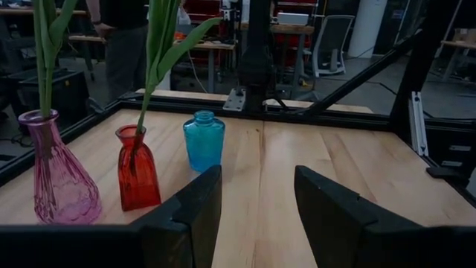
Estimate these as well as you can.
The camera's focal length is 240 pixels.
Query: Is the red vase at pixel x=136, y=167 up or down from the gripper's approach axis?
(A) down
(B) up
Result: (A) down
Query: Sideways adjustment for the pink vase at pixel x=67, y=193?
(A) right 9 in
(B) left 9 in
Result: (B) left 9 in
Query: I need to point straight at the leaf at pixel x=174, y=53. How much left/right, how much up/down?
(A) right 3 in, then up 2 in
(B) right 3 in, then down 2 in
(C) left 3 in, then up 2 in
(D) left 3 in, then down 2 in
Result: (C) left 3 in, then up 2 in
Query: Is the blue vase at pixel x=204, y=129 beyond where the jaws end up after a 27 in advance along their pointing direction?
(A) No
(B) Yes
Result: (A) No
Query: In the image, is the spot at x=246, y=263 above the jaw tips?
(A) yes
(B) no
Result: (B) no
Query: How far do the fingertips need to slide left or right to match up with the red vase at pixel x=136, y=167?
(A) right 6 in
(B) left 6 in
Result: (B) left 6 in
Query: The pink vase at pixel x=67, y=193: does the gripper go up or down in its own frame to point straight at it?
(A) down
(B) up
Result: (A) down
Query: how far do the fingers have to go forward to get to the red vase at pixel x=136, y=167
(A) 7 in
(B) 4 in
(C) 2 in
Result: (A) 7 in
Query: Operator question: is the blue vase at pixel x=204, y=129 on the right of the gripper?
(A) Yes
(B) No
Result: (B) No
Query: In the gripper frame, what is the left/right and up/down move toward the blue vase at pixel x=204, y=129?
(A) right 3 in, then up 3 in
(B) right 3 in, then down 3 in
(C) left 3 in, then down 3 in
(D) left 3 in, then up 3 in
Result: (C) left 3 in, then down 3 in
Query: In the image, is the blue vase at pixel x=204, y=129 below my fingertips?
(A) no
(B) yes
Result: (A) no
